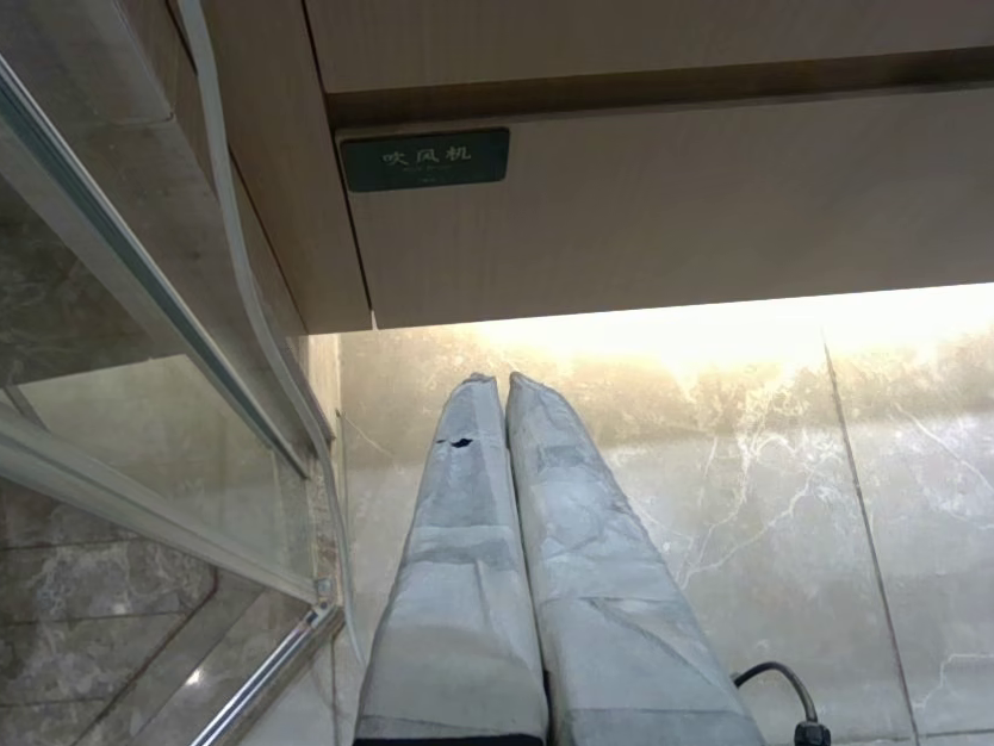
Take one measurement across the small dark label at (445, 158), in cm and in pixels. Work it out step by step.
Real size ≈ 9.9 cm
Edge pixels: (343, 167), (508, 153)
Apparent size = √((508 - 343)² + (167 - 153)²) = 166 px
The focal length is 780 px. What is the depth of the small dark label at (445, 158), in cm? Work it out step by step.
Distance = focal length × real size / apparent size = 780 × 9.9 / 166 = 46.5 cm
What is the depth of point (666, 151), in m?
0.47
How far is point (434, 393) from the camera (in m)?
0.92
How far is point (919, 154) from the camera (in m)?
0.49
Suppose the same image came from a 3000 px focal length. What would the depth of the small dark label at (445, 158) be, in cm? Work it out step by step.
Distance = focal length × real size / apparent size = 3000 × 9.9 / 166 = 178.9 cm
